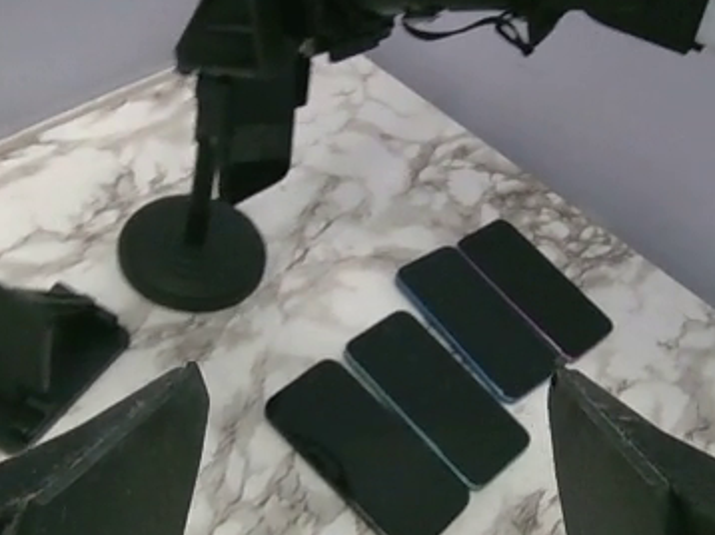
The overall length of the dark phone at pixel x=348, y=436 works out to 15 cm.
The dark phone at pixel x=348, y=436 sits 54 cm from the camera.
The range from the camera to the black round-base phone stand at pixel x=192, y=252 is 60 cm.
